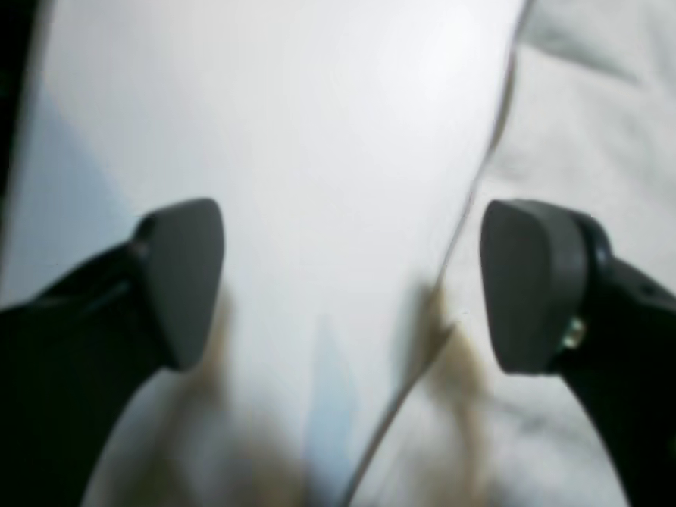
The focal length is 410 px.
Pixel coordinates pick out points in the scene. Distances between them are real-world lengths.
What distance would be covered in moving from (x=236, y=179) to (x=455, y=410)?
5.53 inches

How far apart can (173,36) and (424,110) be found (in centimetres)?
11.5

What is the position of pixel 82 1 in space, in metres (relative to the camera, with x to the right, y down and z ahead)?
(-0.116, -0.115, 0.190)

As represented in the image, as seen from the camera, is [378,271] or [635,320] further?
[378,271]

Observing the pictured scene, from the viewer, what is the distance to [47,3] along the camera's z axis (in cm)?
19.2

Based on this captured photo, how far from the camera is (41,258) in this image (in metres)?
0.20

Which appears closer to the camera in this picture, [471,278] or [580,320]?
[580,320]

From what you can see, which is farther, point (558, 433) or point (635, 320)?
point (558, 433)

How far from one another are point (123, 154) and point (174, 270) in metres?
0.13

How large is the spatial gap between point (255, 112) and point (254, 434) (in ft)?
0.48

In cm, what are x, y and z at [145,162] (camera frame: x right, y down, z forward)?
(-8.7, -4.1, 18.9)

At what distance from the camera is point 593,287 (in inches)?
2.74

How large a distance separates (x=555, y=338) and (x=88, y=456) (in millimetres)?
84

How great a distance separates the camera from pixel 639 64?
6.27 inches

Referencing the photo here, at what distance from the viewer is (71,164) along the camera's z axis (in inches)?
7.65

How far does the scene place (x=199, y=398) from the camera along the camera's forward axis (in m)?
0.20

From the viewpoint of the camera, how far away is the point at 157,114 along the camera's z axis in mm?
187

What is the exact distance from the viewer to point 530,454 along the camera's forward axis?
0.18m

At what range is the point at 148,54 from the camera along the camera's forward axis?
7.33 inches

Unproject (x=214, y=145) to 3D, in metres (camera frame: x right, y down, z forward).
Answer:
(-0.054, -0.048, 0.184)

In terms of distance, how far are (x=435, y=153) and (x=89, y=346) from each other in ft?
0.47
